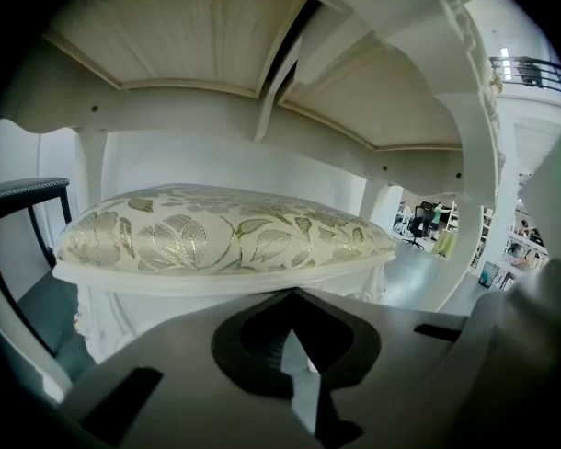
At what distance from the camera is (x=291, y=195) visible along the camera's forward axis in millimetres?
442

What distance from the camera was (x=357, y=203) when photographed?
0.55m

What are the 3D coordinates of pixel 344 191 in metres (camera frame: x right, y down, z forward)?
(0.251, -0.129, 0.506)

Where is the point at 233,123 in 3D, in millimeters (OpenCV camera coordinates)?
(-125, -260, 303)

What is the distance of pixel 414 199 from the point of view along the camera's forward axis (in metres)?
3.62

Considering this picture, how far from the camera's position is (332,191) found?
19.19 inches

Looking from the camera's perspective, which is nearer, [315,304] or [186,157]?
[315,304]

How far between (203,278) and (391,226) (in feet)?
3.30

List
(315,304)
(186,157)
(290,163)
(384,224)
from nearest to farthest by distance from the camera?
(315,304)
(186,157)
(290,163)
(384,224)

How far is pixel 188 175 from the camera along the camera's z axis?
1.069ft

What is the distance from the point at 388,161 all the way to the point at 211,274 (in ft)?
1.68

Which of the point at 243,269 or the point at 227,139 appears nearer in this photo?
the point at 243,269

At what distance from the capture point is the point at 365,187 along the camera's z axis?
18.23 inches

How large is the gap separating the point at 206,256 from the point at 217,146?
0.34 metres

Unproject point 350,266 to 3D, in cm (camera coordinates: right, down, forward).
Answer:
(6.5, 3.9, 11.7)

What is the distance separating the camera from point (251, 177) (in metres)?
0.38

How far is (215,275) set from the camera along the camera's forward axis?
0.09 m

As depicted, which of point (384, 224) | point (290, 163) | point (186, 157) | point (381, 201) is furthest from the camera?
point (384, 224)

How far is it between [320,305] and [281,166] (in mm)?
390

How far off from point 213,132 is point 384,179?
1.708 feet

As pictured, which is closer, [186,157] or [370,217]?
[186,157]

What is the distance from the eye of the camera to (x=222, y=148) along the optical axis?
0.33 meters

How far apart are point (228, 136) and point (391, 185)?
21.37 inches
